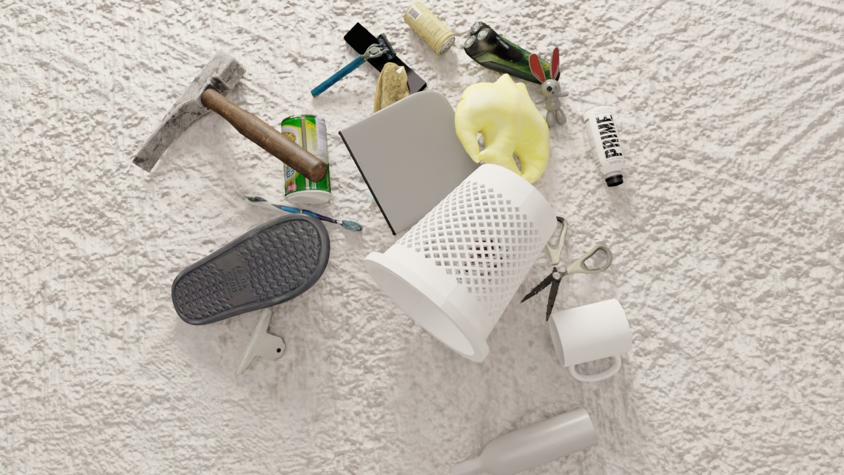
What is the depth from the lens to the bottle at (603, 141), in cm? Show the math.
Edge pixels: (596, 106), (613, 186)
Physical size parallel to the image plane ≈ 11.8 cm
Size in the image = √((613 - 596)² + (186 - 106)²) = 82 px
Focal length ≈ 610 px
Depth = focal length · physical size / size in the image = 610 · 11.8 / 82 = 87.8 cm
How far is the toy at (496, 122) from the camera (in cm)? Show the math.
Edge pixels: (506, 73), (506, 168)
Physical size parallel to the image plane ≈ 13.4 cm
Size in the image = 168 - 73 = 95 px
Depth = focal length · physical size / size in the image = 610 · 13.4 / 95 = 86.0 cm
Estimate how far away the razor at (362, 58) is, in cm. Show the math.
Edge pixels: (314, 97), (387, 38)
Physical size parallel to the image plane ≈ 14.3 cm
Size in the image = √((387 - 314)² + (97 - 38)²) = 94 px
Depth = focal length · physical size / size in the image = 610 · 14.3 / 94 = 92.8 cm
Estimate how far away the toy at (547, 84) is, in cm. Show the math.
Edge pixels: (536, 54), (550, 127)
Physical size parallel to the image plane ≈ 10.9 cm
Size in the image = √((550 - 536)² + (127 - 54)²) = 74 px
Depth = focal length · physical size / size in the image = 610 · 10.9 / 74 = 89.9 cm
